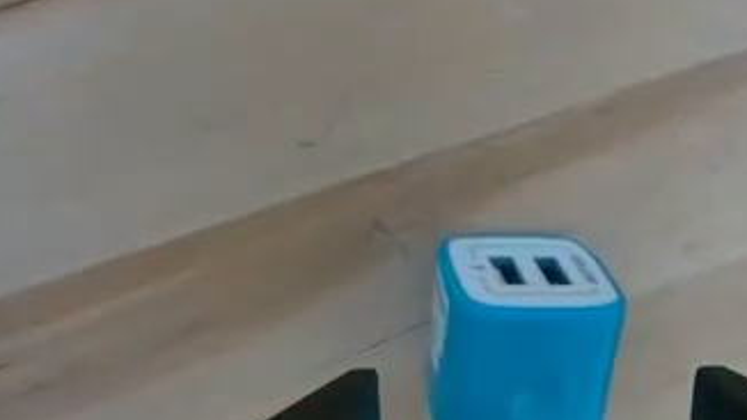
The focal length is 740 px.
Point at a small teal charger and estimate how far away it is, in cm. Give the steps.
Pixel: (530, 301)
Edge pixels: (431, 356), (612, 364)
Span in pixels = sqrt((612 - 431)^2 + (364 - 356)^2) = 181 px
Actual span: about 3.1 cm
Depth = focal length * actual span / span in pixels = 740 * 3.1 / 181 = 12.7 cm
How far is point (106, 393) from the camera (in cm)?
15.1
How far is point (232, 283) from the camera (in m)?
0.145
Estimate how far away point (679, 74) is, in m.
0.141
